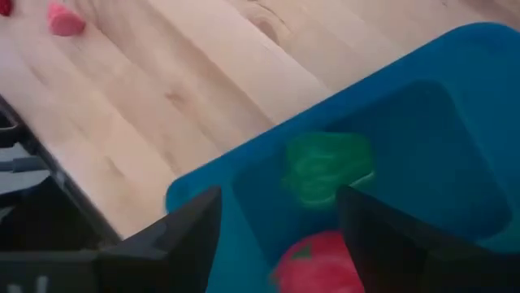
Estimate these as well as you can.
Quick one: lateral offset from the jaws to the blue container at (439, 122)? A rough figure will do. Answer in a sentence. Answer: It's 10 centimetres right.
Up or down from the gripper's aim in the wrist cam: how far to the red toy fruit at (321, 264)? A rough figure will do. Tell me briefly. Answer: About 7 centimetres down.
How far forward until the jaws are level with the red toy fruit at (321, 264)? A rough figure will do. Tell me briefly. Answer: Still 3 centimetres.
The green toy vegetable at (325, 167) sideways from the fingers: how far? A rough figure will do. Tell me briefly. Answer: Looks like 3 centimetres right.
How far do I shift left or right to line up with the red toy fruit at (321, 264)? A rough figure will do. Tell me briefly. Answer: Close to 3 centimetres right.
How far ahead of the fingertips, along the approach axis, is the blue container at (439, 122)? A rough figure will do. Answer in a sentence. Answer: The blue container at (439, 122) is 6 centimetres ahead.
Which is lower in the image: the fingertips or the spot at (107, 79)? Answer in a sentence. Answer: The fingertips are lower in the image.
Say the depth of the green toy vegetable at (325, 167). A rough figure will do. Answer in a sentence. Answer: The camera is 16 centimetres from the green toy vegetable at (325, 167).
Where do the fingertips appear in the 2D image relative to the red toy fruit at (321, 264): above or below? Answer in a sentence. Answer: In the 2D image, the fingertips are above the red toy fruit at (321, 264).
